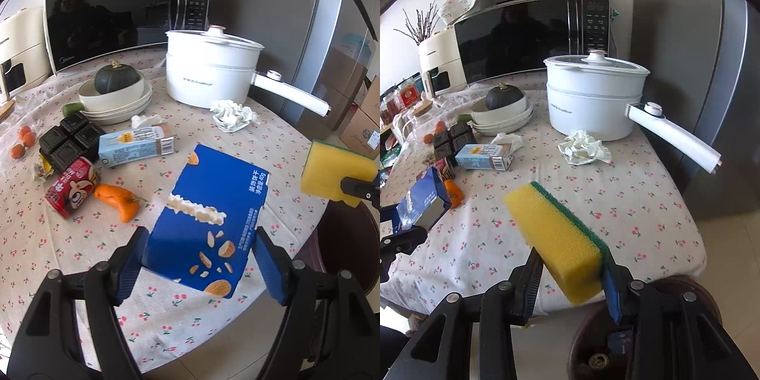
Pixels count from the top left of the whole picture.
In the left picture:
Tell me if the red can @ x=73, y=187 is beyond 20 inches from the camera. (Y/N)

N

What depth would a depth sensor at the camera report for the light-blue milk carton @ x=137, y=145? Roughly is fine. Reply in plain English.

10 inches, roughly.

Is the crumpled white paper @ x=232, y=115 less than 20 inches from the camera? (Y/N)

Y

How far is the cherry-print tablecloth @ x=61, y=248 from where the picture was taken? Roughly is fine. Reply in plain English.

Somewhere near 8 inches.

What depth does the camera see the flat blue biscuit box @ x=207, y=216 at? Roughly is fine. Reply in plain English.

4 inches, roughly.

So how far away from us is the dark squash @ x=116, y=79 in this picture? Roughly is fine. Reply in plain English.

About 11 inches.

